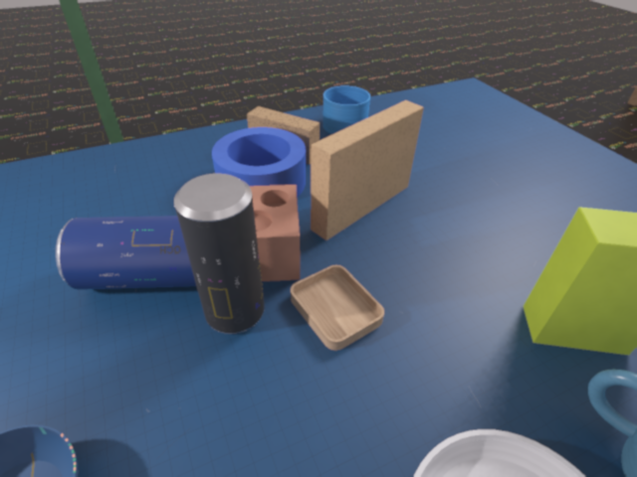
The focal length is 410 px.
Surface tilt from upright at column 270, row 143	0 deg
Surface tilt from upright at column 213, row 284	0 deg
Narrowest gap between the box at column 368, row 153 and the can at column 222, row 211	10.2 centimetres
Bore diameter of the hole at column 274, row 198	2.9 centimetres
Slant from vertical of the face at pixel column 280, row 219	90 deg
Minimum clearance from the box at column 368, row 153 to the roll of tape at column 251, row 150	5.4 centimetres
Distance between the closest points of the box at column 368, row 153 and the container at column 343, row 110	12.1 centimetres
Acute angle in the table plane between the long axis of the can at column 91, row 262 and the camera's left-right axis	3 deg
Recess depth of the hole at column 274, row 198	1.6 centimetres
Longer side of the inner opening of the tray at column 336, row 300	7.1 centimetres
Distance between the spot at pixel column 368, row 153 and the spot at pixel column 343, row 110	19.8 centimetres
